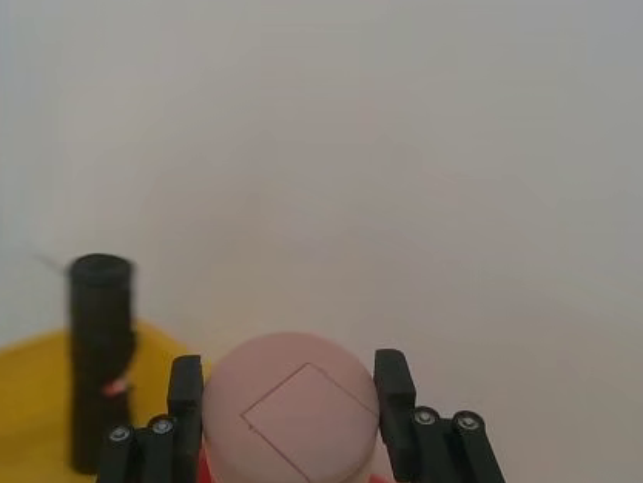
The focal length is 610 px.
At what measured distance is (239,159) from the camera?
499mm

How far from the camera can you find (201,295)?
0.569m

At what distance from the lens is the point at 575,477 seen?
1.231 ft

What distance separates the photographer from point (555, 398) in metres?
0.374

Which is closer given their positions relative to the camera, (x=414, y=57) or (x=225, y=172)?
(x=414, y=57)

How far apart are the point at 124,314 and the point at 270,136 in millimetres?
178

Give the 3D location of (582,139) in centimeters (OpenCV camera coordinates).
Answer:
(13.7, -5.4, 33.6)

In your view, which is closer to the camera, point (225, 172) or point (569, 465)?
point (569, 465)

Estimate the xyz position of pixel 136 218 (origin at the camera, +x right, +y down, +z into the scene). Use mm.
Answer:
(-191, -24, 612)

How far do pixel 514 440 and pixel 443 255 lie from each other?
0.124 m

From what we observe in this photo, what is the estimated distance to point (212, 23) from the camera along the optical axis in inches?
19.29

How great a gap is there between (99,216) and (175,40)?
23.6cm

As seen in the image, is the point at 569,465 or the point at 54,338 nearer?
the point at 569,465

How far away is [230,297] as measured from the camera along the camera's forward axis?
543 mm

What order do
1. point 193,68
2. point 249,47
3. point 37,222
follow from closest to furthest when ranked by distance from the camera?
point 249,47 → point 193,68 → point 37,222

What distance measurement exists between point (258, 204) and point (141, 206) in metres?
0.169

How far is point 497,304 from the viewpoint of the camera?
385 millimetres

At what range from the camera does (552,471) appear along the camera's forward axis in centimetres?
38.4

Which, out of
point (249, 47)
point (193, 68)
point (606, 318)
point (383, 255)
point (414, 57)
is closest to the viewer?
point (606, 318)

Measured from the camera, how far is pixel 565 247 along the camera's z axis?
35.3 cm

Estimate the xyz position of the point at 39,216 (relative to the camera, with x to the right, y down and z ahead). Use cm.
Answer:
(-36.5, -3.2, 75.5)

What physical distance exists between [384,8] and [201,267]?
28.5cm

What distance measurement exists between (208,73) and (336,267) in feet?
0.646
